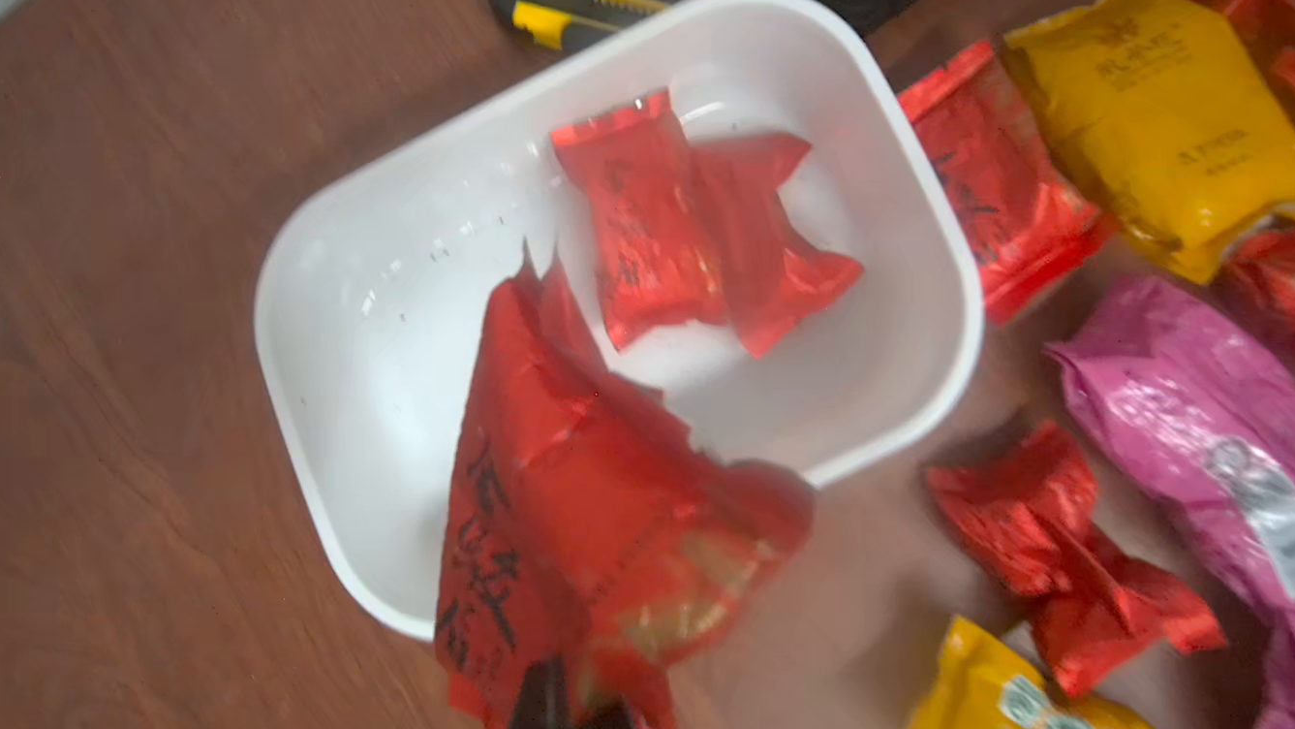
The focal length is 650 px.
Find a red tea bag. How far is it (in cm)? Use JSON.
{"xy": [784, 280], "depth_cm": 26.3}
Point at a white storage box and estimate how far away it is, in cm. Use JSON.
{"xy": [389, 260], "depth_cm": 30.3}
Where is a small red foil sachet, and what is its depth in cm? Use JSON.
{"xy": [1113, 603], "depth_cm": 23.0}
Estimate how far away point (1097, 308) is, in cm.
26.1
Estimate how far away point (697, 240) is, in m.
0.272
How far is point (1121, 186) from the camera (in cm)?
24.6
